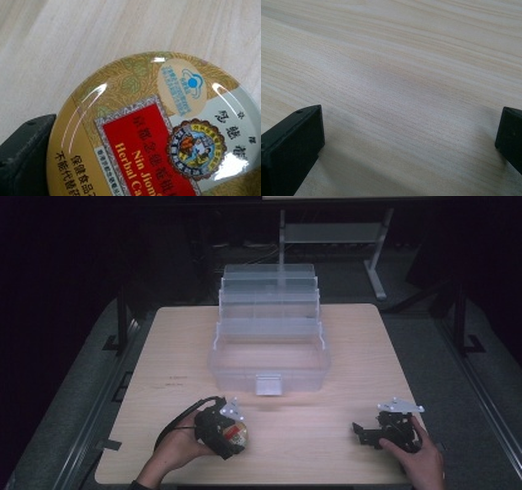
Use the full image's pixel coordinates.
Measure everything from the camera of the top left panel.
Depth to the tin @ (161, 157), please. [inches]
3.0

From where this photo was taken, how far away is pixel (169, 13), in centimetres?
15.3

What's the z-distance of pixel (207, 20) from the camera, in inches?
6.0

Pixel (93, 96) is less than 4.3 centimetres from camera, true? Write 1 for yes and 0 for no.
0

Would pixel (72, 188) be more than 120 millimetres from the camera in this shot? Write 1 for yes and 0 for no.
0

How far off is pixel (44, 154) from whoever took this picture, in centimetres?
8.3

